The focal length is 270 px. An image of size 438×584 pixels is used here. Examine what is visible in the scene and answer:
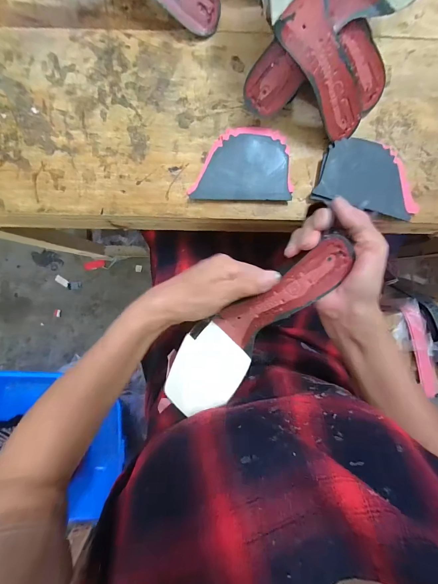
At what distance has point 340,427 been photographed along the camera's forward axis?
0.201 meters

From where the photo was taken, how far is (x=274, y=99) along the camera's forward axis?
1.048ft

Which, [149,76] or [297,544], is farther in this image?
[149,76]

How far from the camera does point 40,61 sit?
1.144 ft

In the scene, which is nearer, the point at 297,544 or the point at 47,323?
the point at 297,544

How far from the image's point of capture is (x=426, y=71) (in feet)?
1.164

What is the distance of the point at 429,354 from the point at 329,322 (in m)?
0.450

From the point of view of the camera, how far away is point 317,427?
0.202 metres

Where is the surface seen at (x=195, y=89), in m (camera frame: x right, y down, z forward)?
(-0.031, -0.267, 0.351)

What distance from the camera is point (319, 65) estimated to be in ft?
0.946

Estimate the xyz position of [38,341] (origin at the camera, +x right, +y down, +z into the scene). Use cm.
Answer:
(-70.8, 19.6, 104.0)

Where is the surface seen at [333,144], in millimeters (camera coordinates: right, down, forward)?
(148, -190, 343)

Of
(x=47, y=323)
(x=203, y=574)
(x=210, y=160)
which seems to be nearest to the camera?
(x=203, y=574)

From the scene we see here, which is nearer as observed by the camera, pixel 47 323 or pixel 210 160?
pixel 210 160

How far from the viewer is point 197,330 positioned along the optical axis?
288mm

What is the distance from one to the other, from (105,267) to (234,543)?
101.2 centimetres

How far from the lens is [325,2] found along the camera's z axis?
0.267 metres

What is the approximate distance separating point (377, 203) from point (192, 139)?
0.257 meters

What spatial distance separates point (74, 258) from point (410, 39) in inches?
43.04

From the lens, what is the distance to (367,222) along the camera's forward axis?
0.244m

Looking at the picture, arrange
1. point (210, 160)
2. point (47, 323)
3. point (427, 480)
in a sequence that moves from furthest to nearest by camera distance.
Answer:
1. point (47, 323)
2. point (210, 160)
3. point (427, 480)

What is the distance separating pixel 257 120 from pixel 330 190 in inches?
5.32

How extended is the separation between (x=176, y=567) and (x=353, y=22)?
0.503 meters
